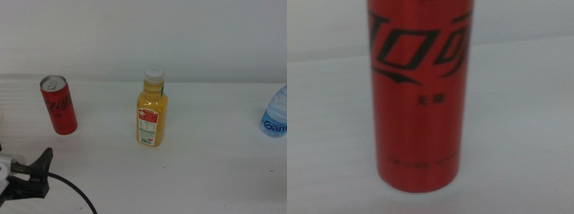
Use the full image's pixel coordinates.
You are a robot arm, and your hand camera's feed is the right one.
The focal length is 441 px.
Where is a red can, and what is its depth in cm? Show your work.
Position in the image: (418, 72)
Edges: (371, 68), (466, 68)
Apparent size = 466 - 371 = 95 px
Physical size: about 5.1 cm
Depth = focal length * physical size / apparent size = 441 * 5.1 / 95 = 23.7 cm
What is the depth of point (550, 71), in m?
0.426
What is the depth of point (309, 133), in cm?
34.8
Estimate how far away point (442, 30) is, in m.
0.212
